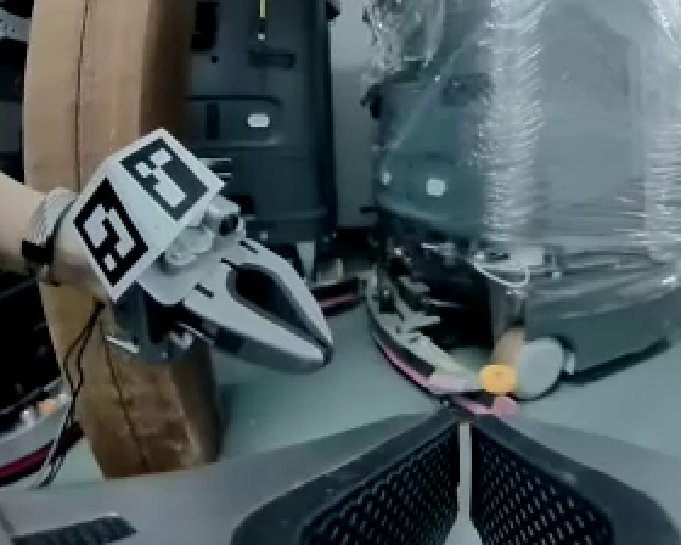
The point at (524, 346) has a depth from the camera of 23.7 inches.
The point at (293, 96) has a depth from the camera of 36.6 inches.
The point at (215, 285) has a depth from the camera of 10.4 inches.
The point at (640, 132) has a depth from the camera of 19.4 inches.
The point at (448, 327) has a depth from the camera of 30.6 inches.
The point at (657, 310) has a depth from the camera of 24.7 inches.
